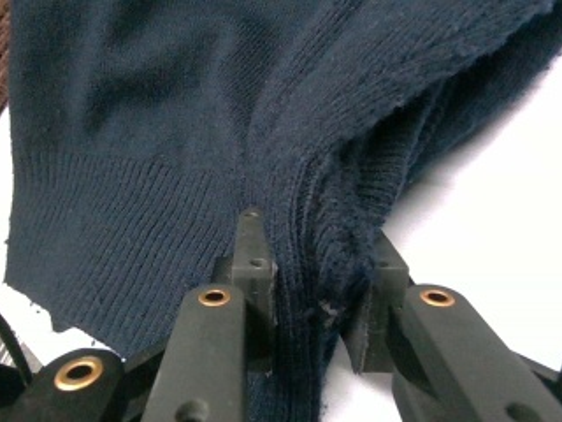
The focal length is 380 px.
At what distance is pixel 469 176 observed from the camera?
0.113 m

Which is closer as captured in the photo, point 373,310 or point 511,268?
point 373,310

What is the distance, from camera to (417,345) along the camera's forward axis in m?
0.065

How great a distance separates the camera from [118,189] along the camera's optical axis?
183mm

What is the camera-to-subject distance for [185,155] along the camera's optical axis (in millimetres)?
176

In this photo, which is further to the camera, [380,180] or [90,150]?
[90,150]

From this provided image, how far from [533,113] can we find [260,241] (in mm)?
82

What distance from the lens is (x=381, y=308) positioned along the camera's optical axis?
0.078 meters

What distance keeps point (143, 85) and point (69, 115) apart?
0.044 metres

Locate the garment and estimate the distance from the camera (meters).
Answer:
(187, 115), 0.183 meters

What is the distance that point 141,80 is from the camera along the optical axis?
0.192 meters

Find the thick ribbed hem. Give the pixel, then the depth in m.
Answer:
(318, 264), 0.084 m

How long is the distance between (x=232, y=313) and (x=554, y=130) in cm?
11.7

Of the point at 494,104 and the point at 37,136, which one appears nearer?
the point at 494,104

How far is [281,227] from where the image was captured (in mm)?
87

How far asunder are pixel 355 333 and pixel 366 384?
0.103ft

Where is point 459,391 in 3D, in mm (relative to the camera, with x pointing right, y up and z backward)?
(24, -24, -51)

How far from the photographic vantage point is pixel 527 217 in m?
0.117

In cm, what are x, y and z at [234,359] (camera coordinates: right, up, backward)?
(-0.7, -2.2, -5.6)
